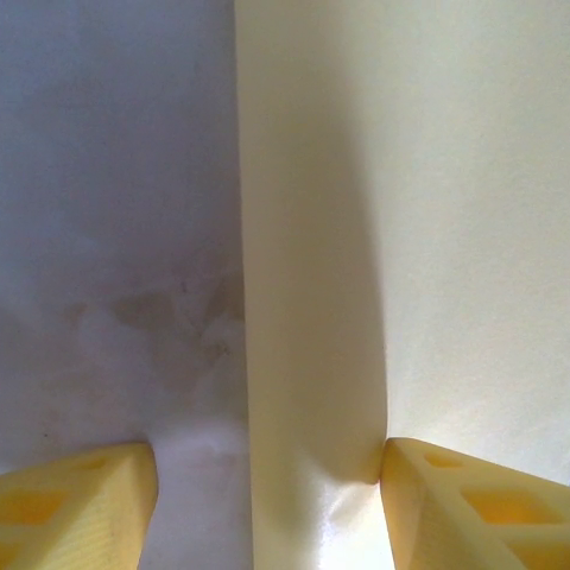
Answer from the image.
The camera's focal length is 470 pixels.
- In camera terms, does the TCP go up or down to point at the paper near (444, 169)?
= up
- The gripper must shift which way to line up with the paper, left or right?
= right
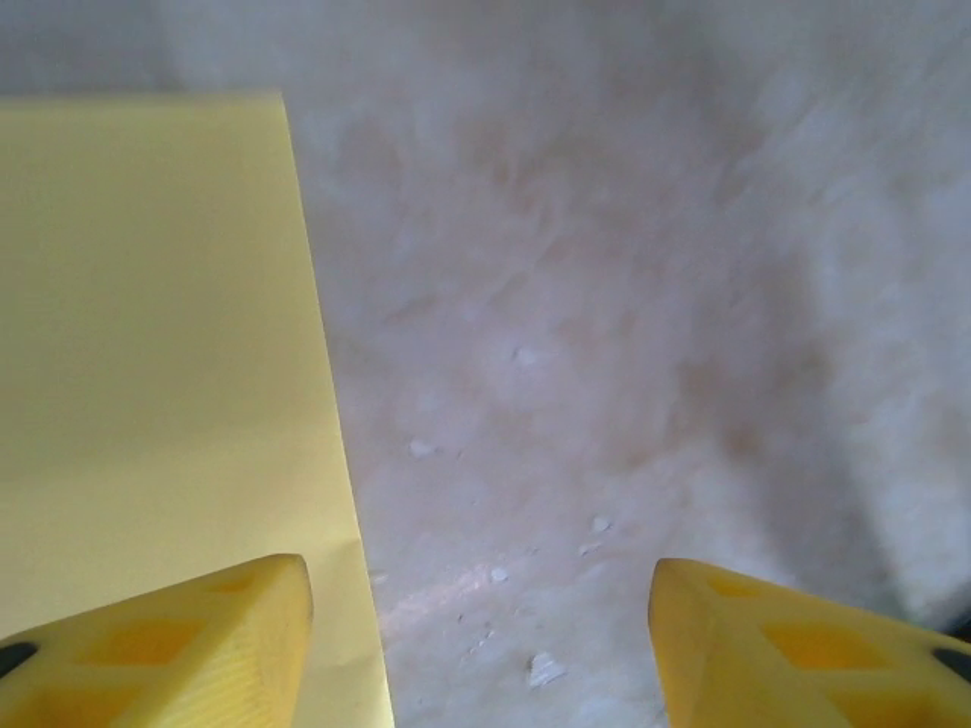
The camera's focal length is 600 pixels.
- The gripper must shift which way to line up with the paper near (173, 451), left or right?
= left
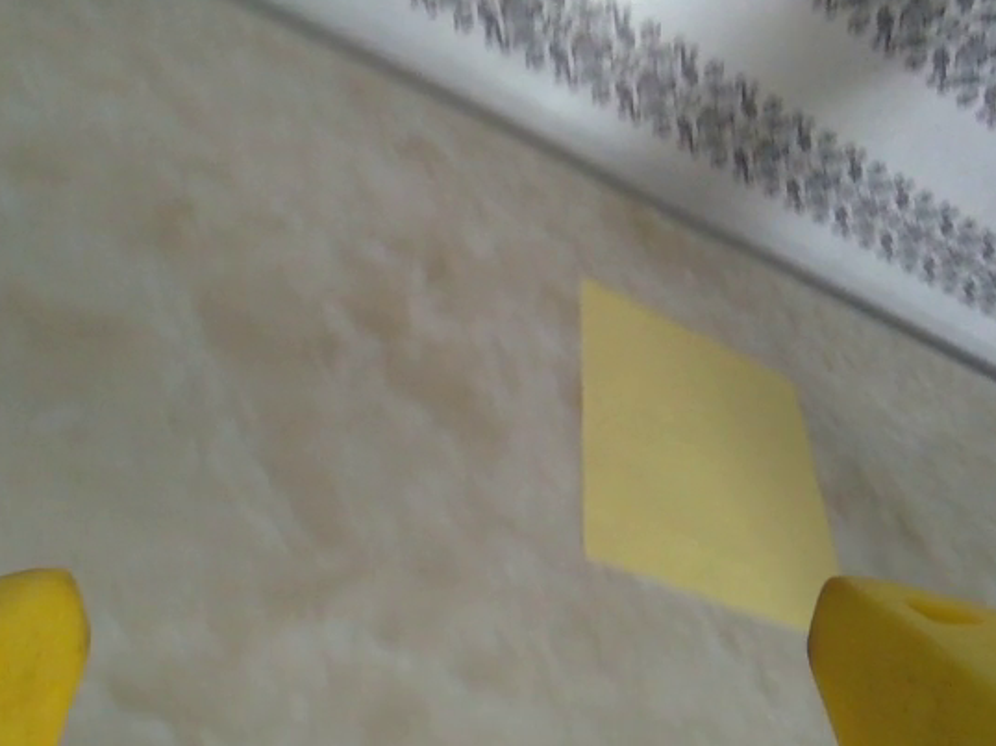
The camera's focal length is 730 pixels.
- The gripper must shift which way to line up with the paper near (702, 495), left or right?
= right
